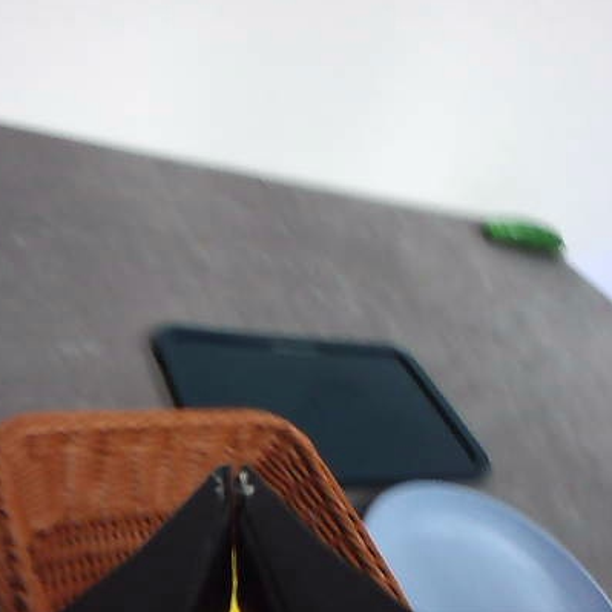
you're the gripper. is the brown woven wicker basket at (115, 510) less than 0.6 metres from your fingertips? Yes or no? -> yes
